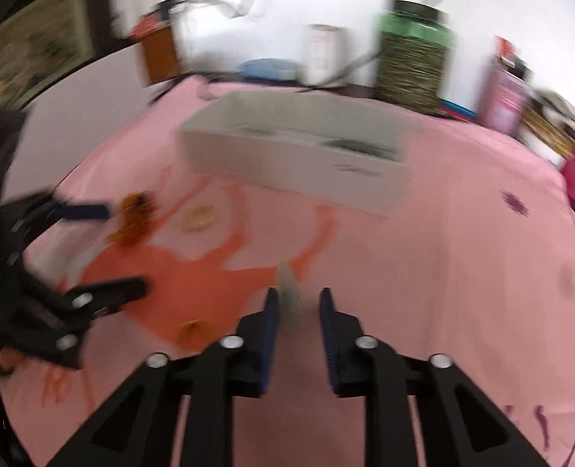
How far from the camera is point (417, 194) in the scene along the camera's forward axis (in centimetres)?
18.1

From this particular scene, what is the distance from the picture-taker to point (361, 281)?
0.14 metres

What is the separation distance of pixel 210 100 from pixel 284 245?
31.8 cm

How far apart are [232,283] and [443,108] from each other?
0.40 meters

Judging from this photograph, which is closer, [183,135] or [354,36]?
[183,135]

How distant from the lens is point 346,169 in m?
0.15

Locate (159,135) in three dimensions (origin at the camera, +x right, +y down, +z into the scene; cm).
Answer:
(-17.5, -13.3, 28.2)

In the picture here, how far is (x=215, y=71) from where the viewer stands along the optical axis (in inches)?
20.47

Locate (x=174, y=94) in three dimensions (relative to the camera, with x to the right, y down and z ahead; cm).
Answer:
(-21.6, -26.2, 37.4)

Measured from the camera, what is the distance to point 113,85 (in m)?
0.26

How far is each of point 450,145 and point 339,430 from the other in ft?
0.99

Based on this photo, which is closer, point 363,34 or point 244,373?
point 244,373

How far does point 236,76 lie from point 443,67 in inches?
16.73

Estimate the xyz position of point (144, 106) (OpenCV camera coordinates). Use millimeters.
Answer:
(-255, -225, 339)

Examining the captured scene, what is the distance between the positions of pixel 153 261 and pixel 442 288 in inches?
7.53

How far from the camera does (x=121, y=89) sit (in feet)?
0.92

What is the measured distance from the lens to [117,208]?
19.2 cm

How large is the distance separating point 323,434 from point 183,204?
18.6cm

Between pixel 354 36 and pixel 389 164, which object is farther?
pixel 354 36

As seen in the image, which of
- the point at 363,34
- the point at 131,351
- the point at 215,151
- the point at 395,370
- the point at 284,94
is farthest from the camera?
the point at 363,34

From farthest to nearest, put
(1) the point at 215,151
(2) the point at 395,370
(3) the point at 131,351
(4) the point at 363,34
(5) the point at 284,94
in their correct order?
(4) the point at 363,34 → (5) the point at 284,94 → (1) the point at 215,151 → (3) the point at 131,351 → (2) the point at 395,370

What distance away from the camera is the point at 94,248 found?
162mm

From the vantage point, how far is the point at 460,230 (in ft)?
0.51
